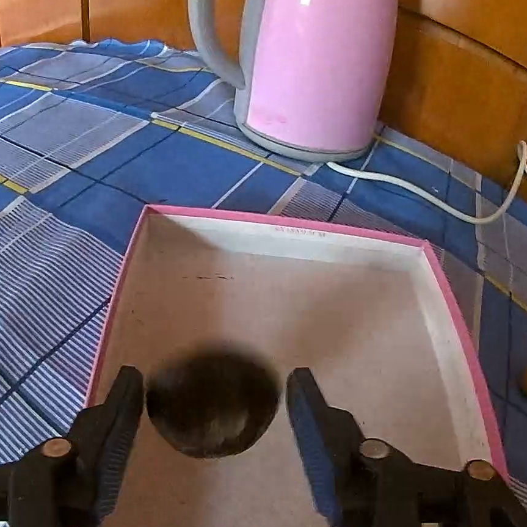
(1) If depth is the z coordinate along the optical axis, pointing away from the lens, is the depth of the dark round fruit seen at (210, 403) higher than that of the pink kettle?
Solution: no
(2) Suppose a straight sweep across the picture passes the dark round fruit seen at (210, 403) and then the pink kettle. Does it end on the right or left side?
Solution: right
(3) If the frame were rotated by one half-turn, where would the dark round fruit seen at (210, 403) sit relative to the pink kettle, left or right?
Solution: right
